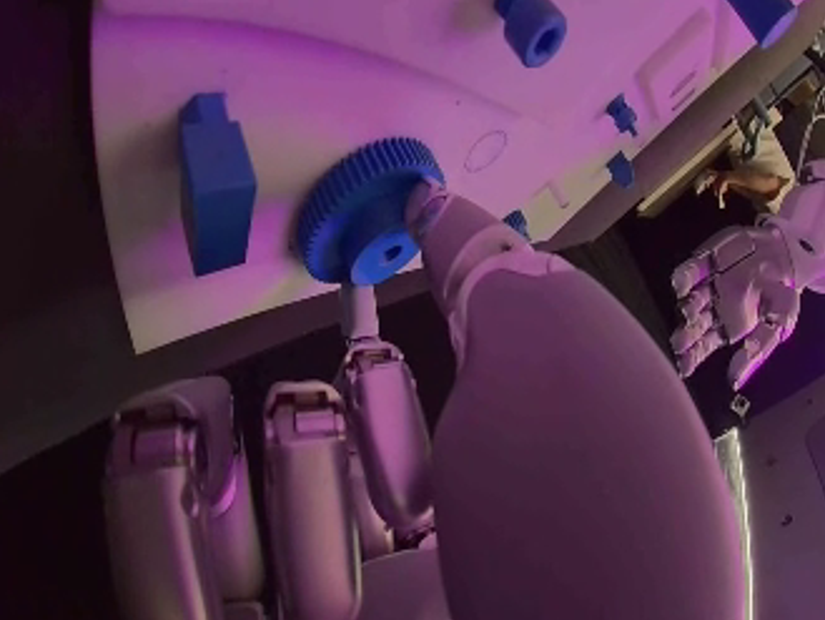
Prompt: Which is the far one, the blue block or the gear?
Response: The gear

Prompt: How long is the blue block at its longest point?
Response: 1.2 in

